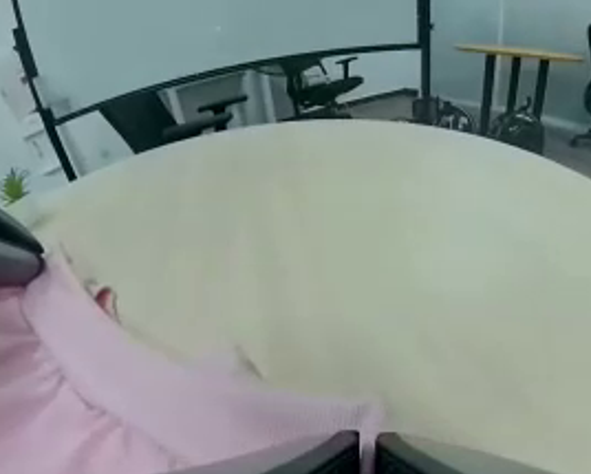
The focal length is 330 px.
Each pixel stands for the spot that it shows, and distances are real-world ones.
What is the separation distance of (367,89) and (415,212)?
4060 mm

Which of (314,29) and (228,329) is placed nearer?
(228,329)

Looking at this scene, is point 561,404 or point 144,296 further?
point 144,296

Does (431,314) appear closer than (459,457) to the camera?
No

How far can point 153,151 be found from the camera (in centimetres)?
65.8

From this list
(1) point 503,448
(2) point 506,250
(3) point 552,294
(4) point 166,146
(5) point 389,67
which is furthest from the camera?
(5) point 389,67

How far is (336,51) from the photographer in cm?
95.3

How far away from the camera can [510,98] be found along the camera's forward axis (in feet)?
7.60

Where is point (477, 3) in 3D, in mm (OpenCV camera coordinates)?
(1700, -2454, 2723)

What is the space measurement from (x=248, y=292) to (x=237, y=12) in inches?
36.89

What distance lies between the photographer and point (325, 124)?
57.5 cm

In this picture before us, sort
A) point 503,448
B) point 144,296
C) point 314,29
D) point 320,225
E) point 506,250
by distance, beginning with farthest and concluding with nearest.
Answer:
point 314,29 > point 320,225 > point 144,296 > point 506,250 > point 503,448

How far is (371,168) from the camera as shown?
0.37m

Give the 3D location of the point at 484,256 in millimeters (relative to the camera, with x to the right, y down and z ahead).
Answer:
(130, 12, 207)

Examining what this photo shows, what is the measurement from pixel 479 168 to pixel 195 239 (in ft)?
0.99

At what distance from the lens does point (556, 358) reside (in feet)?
0.42

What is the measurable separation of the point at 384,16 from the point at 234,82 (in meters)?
2.01

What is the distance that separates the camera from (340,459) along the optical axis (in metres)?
0.09

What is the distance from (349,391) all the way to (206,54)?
102.6cm

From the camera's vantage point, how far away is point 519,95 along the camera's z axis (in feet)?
8.36

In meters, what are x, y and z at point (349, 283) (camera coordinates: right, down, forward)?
(0.035, 0.030, 0.215)

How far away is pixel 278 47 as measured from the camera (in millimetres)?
936

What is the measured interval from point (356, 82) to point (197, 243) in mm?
2862
